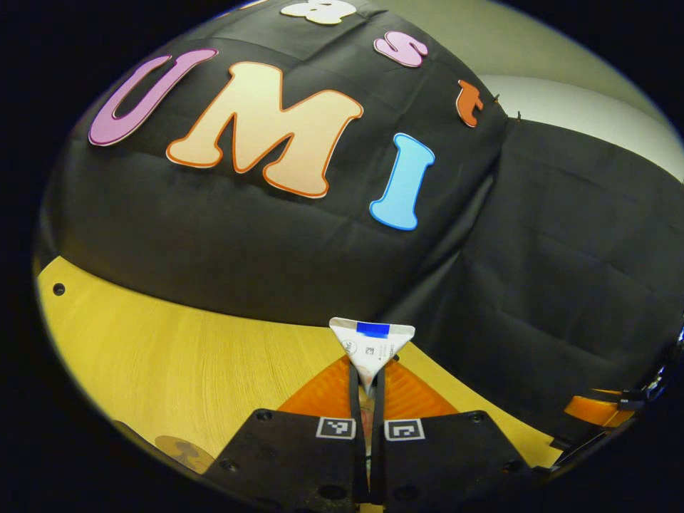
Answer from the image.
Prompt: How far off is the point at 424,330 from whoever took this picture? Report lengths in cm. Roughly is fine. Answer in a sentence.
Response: From the viewpoint of this photo, the point at 424,330 is 75 cm away.

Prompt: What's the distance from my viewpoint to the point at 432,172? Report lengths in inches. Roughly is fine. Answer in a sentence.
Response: From the viewpoint of this photo, the point at 432,172 is 23 in away.

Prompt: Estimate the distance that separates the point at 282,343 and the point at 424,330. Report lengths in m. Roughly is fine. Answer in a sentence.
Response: The real-world distance between the point at 282,343 and the point at 424,330 is approximately 0.53 m.

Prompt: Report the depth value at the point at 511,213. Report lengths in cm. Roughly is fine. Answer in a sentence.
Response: The camera is separated from the point at 511,213 by 60 cm.

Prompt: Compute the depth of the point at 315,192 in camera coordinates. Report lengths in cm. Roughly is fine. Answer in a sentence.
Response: From the viewpoint of this photo, the point at 315,192 is 47 cm away.

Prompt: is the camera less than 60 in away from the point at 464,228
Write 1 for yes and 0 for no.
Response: 1

